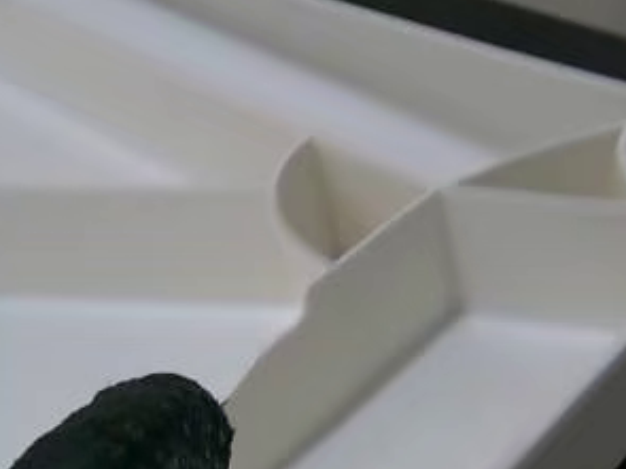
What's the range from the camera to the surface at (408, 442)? 16.9 centimeters
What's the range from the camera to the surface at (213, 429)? 9.8 centimeters
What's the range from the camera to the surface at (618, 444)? 15.3 centimeters
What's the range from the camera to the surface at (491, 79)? 22.8 centimeters
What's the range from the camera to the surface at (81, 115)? 30.0 centimeters
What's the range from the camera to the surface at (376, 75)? 25.2 centimeters
